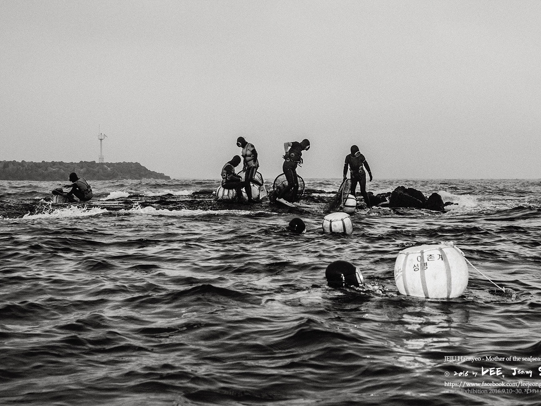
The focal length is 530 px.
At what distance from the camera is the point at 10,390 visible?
4.73 m

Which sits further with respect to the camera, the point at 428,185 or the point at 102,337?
the point at 428,185

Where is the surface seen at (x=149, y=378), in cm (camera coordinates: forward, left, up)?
(498, 114, -165)

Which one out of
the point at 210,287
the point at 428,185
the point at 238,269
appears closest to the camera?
the point at 210,287

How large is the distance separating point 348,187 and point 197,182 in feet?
188

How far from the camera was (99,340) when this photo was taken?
6.10 m

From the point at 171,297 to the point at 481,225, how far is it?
12.8 metres

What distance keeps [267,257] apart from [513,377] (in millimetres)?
6941

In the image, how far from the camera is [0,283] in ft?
29.8

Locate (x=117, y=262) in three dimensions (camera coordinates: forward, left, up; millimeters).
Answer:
(11060, 3209, -1253)

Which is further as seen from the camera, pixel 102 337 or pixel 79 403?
pixel 102 337

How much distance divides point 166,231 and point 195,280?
23.7 ft

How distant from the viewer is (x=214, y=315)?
713 centimetres

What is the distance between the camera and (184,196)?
3185 cm

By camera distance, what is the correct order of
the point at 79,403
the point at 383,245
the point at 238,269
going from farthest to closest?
the point at 383,245 → the point at 238,269 → the point at 79,403

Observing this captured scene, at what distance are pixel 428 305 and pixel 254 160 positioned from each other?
16.7 meters

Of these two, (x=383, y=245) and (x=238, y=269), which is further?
(x=383, y=245)

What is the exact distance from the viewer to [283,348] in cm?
586

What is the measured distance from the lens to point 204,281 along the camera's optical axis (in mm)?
9172

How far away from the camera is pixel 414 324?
6.59 m

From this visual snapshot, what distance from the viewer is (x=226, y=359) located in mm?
5495

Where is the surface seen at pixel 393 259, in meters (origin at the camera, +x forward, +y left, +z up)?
(11.08, -2.59, -1.19)

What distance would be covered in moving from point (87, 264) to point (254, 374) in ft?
22.2
